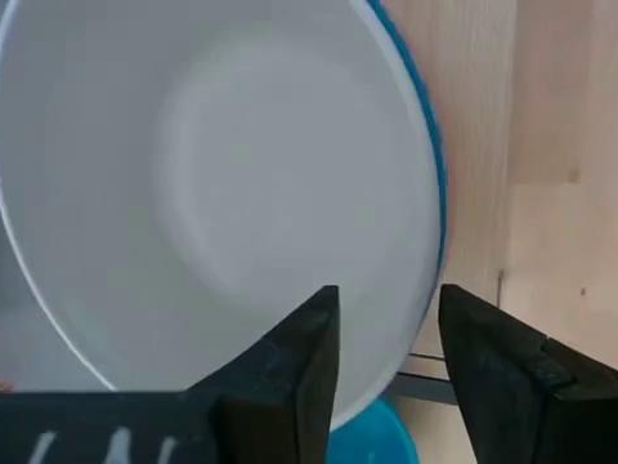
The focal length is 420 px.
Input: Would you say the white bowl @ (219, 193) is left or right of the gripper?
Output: Left, as far as I can tell.
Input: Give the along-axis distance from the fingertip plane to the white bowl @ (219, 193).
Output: It's 11.2 centimetres.
